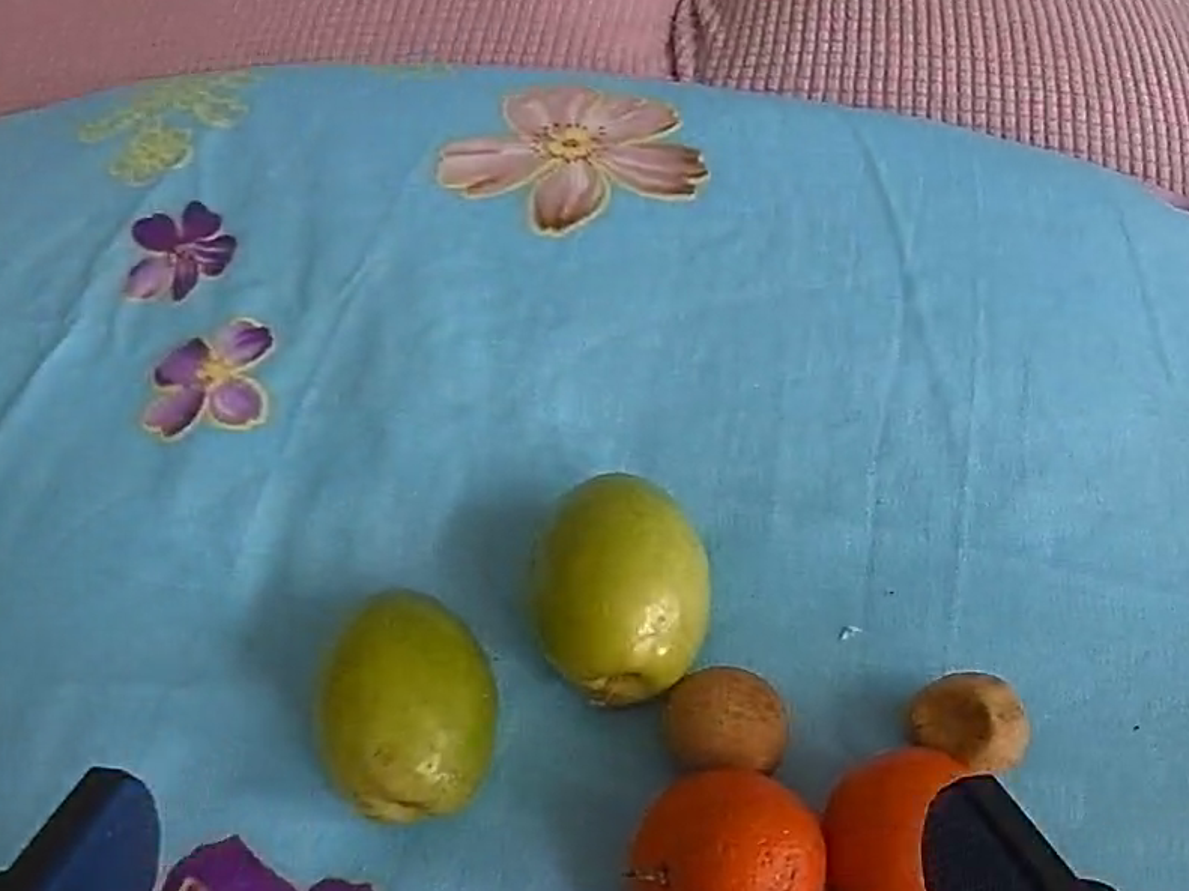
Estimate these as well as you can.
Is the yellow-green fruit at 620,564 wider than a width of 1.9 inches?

No

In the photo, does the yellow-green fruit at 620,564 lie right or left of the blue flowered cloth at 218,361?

Right

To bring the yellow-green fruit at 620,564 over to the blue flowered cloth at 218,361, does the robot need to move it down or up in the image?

Up

